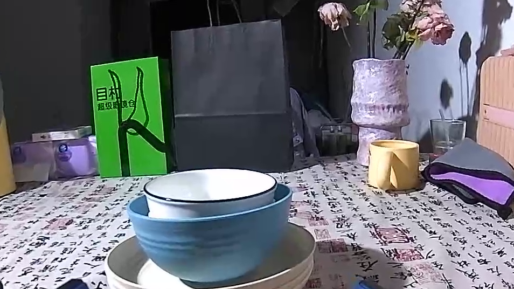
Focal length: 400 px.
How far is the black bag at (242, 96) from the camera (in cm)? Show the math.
True size ≈ 26.4 cm
Opposite edges: (173, 98), (289, 95)
Size in pixels = √((289 − 173)² + (98 − 95)²) = 116 px
Depth = focal length × true size ÷ size in pixels = 400 × 26.4 ÷ 116 = 91.0 cm
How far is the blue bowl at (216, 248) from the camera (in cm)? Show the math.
True size ≈ 12.2 cm
Opposite edges: (139, 242), (284, 230)
Size in pixels = √((284 − 139)² + (242 − 230)²) = 145 px
Depth = focal length × true size ÷ size in pixels = 400 × 12.2 ÷ 145 = 33.7 cm
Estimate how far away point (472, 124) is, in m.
1.004
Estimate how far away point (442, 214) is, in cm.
53.7
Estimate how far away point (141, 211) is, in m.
0.356
